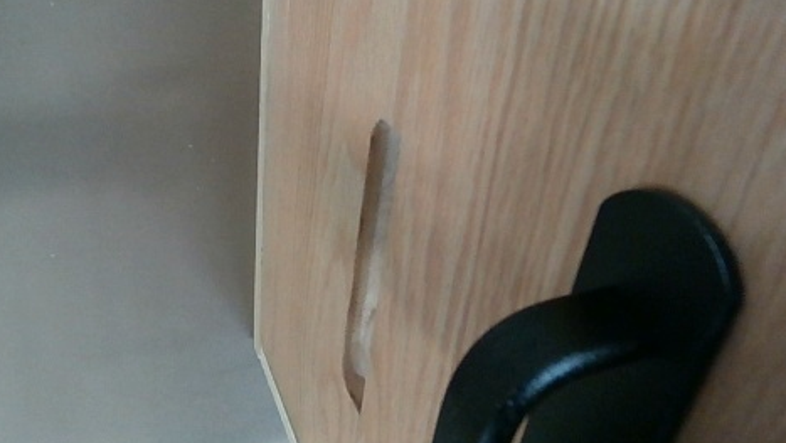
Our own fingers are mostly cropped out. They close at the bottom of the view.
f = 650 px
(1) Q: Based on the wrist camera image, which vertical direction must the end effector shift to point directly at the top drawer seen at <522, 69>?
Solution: Shift up, then it points at the top drawer seen at <522, 69>.
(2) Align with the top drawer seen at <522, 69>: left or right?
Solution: Right!
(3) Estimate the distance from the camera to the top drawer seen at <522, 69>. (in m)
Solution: Estimated at 0.144 meters.
